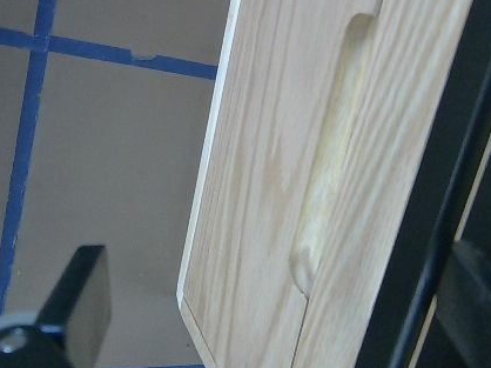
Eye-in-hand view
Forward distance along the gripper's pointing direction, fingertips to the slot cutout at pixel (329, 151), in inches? ~3.2 in.
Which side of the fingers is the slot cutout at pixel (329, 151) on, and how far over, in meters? 0.028 m to the right.
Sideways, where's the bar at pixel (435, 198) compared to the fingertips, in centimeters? 3.6 cm to the right.
